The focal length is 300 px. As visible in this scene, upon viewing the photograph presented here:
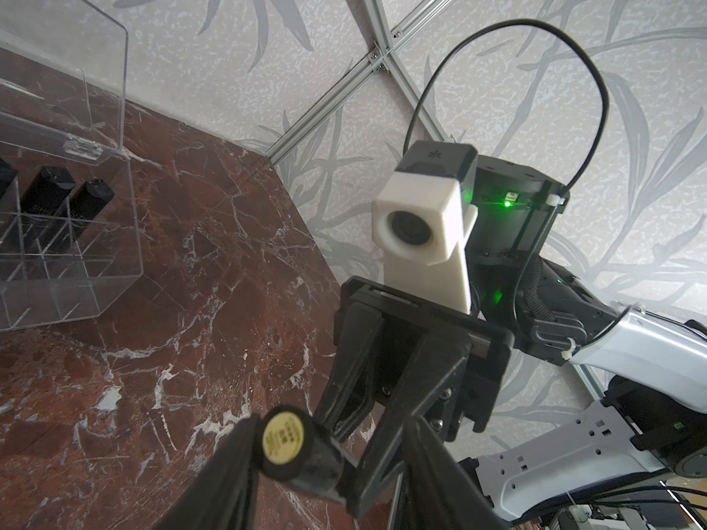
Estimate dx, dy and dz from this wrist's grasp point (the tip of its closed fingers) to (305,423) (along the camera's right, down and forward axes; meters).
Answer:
(-0.007, -0.008, -0.011)

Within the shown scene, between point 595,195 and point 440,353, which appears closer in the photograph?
point 440,353

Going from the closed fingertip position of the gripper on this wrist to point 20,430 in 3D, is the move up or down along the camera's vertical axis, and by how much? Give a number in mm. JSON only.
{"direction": "down", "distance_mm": 51}

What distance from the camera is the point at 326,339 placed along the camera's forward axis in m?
0.567

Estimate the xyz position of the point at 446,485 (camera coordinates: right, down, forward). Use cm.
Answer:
(2.0, 4.5, 6.7)

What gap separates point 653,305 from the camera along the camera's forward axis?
0.656m

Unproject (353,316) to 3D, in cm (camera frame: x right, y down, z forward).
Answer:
(-0.1, 2.7, 16.8)

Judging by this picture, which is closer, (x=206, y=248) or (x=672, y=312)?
(x=206, y=248)

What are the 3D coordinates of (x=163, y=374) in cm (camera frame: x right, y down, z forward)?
(-18.3, 9.9, 27.2)

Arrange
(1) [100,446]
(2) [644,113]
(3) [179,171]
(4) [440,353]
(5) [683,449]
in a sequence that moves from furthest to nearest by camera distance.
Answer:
(2) [644,113] > (3) [179,171] > (5) [683,449] > (1) [100,446] > (4) [440,353]

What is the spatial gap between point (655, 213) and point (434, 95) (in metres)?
0.502

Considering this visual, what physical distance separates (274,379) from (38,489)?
24.3 cm

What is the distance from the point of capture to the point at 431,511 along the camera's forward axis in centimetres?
6.8

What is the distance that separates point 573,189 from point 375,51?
1.754 feet

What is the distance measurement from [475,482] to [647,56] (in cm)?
79.4

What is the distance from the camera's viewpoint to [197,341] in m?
0.323

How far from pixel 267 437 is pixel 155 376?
24.8cm

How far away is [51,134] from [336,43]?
0.611 metres

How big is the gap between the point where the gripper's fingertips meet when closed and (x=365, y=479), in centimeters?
3.8

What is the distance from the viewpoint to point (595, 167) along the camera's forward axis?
2.166ft

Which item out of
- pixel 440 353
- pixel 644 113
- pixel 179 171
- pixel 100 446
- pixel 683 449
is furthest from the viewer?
pixel 644 113

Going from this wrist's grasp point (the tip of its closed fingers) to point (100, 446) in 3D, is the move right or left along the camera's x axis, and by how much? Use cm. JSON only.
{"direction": "left", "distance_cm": 18.1}

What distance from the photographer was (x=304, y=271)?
0.631 metres

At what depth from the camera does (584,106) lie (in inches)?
25.79

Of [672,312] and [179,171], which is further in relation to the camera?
[672,312]

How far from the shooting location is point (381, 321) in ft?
0.542

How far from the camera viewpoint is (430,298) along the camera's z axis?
0.595 feet
